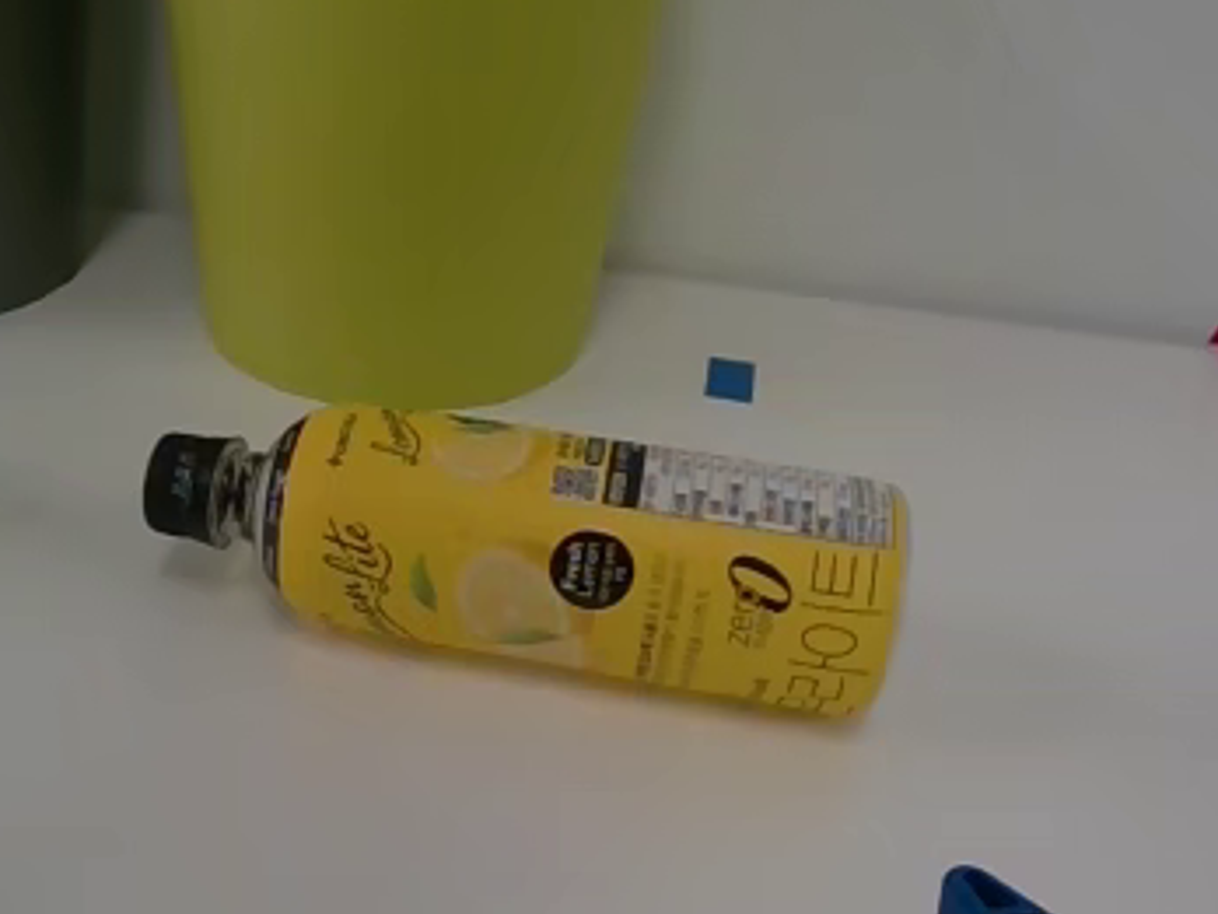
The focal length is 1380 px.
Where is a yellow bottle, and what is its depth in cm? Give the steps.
Pixel: (537, 555)
Edge pixels: (144, 488), (897, 610)
Size in pixels = sqrt((897 - 144)^2 + (610 - 488)^2) = 763 px
True size: about 20.4 cm
Distance = focal length * true size / size in pixels = 1380 * 20.4 / 763 = 36.9 cm
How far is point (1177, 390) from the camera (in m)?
0.579
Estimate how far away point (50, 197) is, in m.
0.568
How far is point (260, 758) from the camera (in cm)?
35.0
